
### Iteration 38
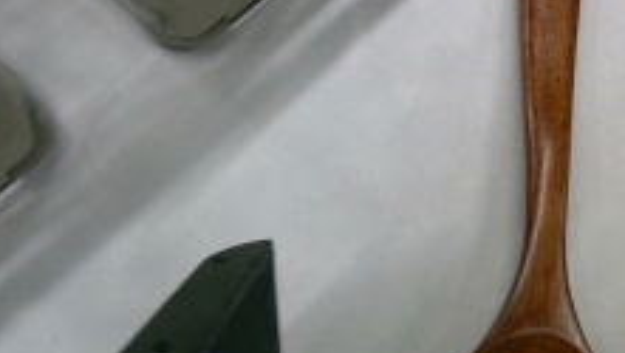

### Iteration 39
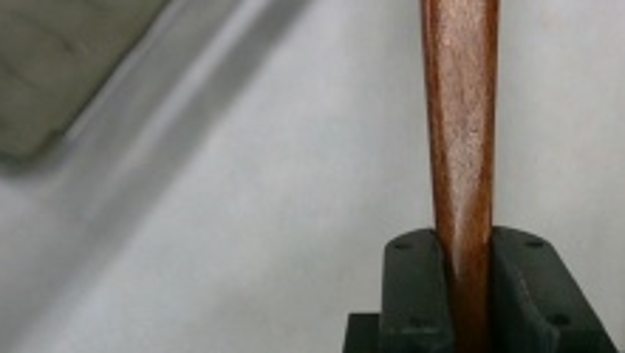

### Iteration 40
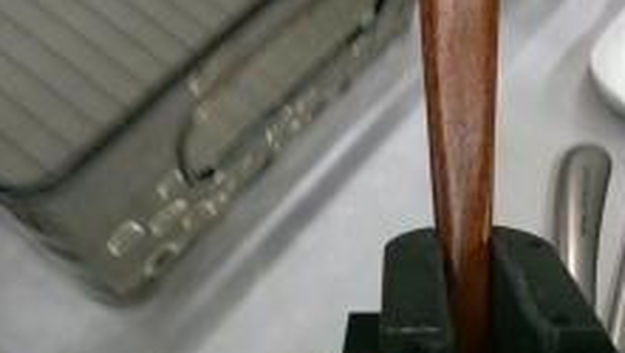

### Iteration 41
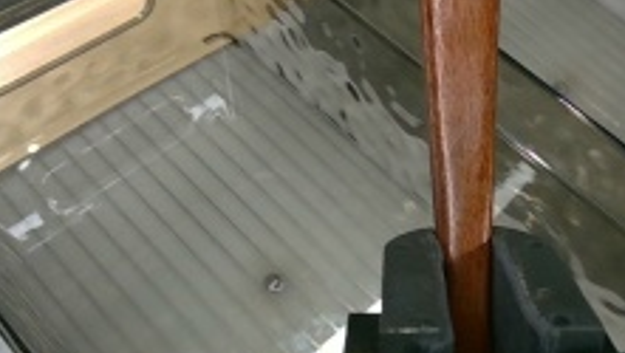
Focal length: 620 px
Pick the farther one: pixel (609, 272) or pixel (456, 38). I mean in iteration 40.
Pixel (609, 272)
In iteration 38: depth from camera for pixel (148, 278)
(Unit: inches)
5.4 inches
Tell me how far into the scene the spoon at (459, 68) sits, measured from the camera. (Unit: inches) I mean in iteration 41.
3.6 inches
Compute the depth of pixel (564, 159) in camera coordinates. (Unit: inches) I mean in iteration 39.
4.8 inches
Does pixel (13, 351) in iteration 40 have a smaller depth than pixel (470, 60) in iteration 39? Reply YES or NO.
NO
